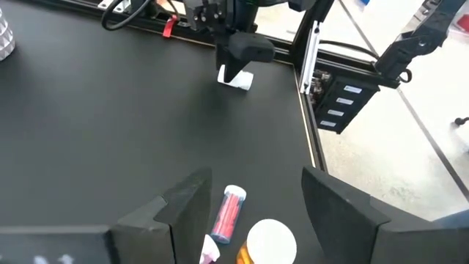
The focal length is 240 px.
* **lateral gap from the jaws to the white cap @ (271, 245):** right 2.1 cm
* **remaining gripper advance to the white cap @ (271, 245):** 6.9 cm
* **Up/down (gripper camera) from the gripper's centerline to the white cap @ (271, 245):** down
